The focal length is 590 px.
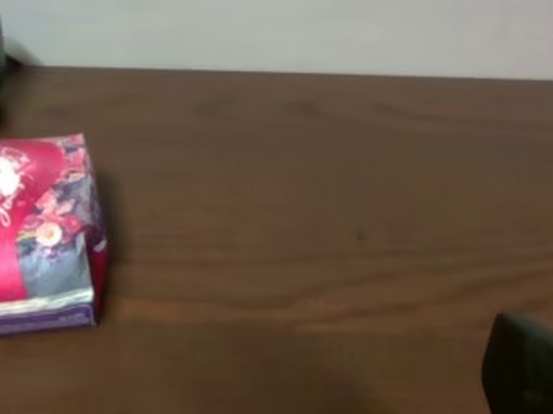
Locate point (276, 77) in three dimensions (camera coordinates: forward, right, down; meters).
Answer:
(0.597, -0.001, -0.131)

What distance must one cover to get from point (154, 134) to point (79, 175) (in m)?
0.175

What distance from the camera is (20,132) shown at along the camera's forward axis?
0.466 meters

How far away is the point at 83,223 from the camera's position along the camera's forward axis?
0.289 metres

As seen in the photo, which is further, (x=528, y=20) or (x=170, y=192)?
(x=528, y=20)

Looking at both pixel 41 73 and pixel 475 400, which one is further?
pixel 41 73

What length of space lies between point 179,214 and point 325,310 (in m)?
0.120

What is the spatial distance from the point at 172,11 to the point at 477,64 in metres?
0.315

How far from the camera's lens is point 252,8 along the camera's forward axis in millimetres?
566

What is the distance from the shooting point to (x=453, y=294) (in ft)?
1.206

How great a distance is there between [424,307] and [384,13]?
0.338 metres

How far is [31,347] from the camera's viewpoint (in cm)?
29.5

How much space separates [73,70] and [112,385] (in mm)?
390

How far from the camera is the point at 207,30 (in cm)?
57.2

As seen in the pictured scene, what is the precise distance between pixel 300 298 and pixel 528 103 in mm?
371

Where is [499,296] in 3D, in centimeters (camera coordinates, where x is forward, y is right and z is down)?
(37.1, 12.5, 5.0)

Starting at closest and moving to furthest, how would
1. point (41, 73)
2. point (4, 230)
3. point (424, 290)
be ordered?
point (4, 230) < point (424, 290) < point (41, 73)

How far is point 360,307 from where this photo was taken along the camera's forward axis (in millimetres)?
349

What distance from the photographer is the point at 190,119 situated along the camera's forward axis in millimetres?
511

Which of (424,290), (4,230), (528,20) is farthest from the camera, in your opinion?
(528,20)

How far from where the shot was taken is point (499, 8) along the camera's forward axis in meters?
0.601

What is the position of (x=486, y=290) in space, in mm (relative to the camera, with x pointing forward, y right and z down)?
(373, 119, 48)

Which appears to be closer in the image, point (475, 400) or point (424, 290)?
point (475, 400)
